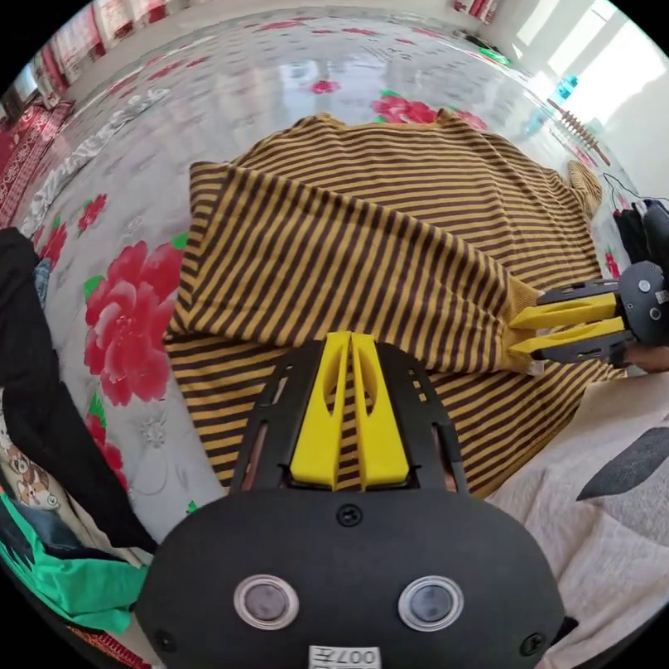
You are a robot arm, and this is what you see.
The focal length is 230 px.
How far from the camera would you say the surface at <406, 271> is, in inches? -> 9 in or so.
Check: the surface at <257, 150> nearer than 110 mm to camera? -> no
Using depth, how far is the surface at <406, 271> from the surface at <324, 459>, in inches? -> I get 8 in.
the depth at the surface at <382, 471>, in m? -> That's 0.06 m.
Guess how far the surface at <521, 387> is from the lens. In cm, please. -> About 21 cm.
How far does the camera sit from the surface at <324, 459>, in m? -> The surface at <324, 459> sits about 0.06 m away.
